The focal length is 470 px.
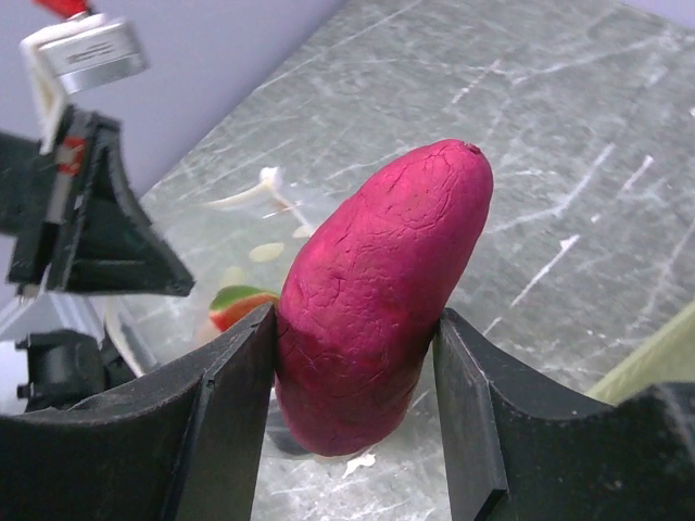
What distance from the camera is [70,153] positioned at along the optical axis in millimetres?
250

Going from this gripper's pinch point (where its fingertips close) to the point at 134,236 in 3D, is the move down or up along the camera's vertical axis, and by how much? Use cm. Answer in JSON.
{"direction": "up", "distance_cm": 3.3}

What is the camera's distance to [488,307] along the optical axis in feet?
1.519

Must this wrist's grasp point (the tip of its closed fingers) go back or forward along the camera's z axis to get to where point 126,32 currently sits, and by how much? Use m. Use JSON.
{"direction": "forward", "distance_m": 0.082}

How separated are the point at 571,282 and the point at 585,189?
10.4 centimetres

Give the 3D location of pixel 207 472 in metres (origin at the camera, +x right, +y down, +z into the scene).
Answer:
(-0.025, 0.039, 0.087)

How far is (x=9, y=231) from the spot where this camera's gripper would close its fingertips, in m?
0.218

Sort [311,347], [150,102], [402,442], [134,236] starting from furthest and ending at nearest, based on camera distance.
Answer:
[150,102]
[402,442]
[134,236]
[311,347]

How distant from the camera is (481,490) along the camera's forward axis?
0.084 m

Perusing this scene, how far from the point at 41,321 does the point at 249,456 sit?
27.83 inches

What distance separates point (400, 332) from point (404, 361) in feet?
0.034

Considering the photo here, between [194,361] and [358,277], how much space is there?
0.044 meters

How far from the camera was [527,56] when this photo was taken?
560mm

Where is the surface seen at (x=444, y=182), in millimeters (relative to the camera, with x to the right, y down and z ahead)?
(24, -19, 113)

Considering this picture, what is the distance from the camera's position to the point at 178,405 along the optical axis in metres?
0.076

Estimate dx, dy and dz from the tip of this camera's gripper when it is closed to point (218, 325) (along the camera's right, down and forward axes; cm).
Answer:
(-9.7, 2.9, 19.9)

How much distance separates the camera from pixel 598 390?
328 mm

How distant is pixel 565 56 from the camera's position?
54.0 centimetres

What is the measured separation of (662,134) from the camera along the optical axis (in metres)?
0.463

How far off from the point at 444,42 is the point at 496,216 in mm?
274

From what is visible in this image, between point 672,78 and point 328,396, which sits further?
point 672,78

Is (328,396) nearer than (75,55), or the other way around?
(328,396)

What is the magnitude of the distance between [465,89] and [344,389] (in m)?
0.531

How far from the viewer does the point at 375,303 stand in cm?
12.2

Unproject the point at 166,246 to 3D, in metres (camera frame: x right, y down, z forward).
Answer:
(-0.119, -0.009, 0.319)

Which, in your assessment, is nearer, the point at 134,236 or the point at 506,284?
the point at 134,236

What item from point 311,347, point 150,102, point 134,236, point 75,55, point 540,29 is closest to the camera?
point 311,347
